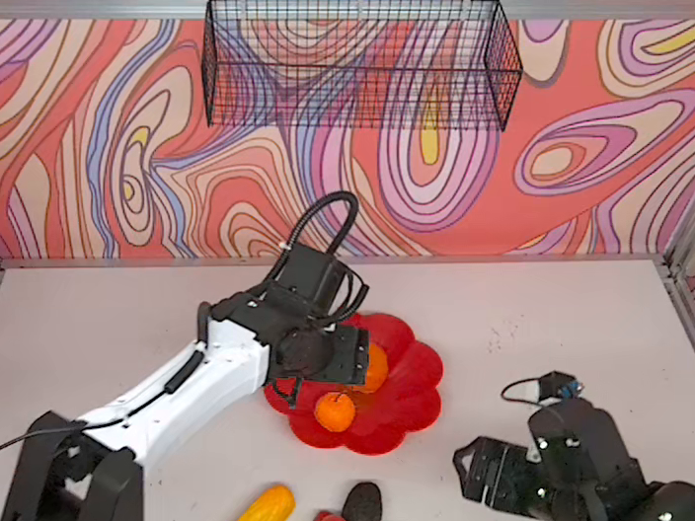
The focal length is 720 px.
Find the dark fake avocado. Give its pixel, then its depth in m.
(362, 507), 0.906 m
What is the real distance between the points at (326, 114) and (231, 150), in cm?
15.6
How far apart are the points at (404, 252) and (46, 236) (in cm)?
61.8
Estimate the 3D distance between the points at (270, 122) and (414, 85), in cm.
21.9
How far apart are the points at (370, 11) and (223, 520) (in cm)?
67.4
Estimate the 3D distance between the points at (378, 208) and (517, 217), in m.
0.236
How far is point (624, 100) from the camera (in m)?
1.061
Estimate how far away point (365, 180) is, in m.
1.172
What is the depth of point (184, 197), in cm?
118.7
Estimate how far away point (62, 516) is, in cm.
52.7
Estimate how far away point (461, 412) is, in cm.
101.5
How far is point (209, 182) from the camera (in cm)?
116.1
